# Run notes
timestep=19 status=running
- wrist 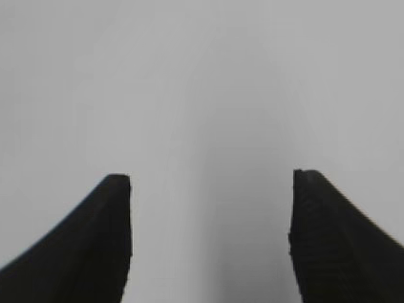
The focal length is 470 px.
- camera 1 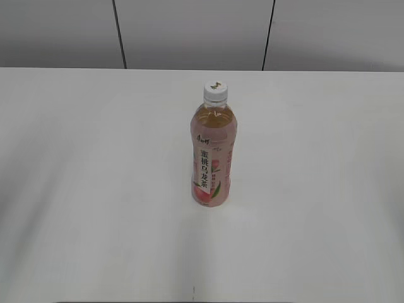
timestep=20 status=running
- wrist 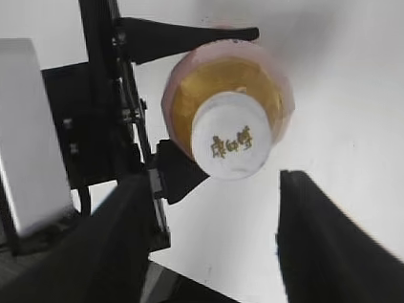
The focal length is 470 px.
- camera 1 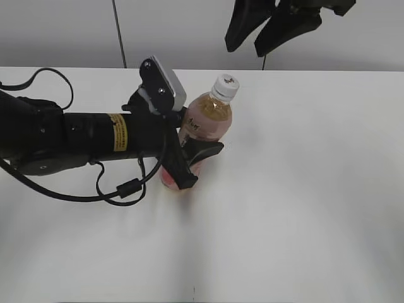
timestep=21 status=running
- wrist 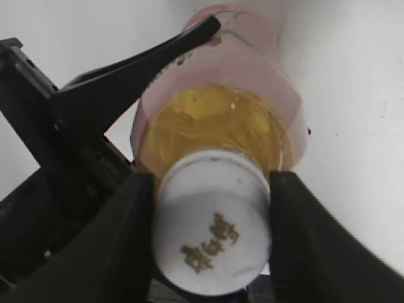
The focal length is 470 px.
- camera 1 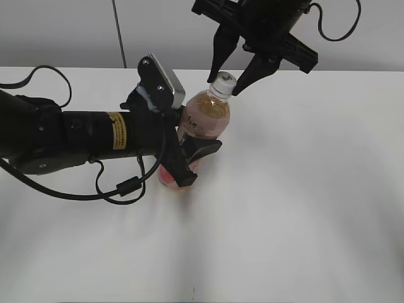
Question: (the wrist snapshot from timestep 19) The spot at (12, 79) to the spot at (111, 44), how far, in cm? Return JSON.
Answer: {"estimate_cm": 9.2}

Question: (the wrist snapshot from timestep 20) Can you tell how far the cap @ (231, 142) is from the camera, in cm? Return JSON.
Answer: {"estimate_cm": 17.7}

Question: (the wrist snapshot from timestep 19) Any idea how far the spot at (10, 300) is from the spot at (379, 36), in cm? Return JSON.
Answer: {"estimate_cm": 43.1}

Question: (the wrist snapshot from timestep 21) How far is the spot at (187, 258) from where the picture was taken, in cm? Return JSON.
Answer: {"estimate_cm": 11.6}

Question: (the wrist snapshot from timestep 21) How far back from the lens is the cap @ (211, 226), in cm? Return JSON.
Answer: {"estimate_cm": 11.3}

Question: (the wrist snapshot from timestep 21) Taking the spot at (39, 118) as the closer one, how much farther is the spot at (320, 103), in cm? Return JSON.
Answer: {"estimate_cm": 12.4}

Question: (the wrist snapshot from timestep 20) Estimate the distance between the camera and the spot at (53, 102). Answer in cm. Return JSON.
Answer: {"estimate_cm": 22.8}

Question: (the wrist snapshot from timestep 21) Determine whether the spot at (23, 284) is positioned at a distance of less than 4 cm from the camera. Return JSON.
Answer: {"estimate": false}

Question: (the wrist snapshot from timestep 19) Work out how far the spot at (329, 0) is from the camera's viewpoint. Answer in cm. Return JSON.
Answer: {"estimate_cm": 45.0}

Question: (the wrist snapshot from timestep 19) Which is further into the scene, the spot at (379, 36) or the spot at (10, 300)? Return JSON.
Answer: {"estimate": "spot at (379, 36)"}

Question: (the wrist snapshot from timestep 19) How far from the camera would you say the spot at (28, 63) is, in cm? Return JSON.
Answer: {"estimate_cm": 42.9}

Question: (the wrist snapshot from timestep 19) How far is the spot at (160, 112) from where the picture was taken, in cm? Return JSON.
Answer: {"estimate_cm": 40.9}

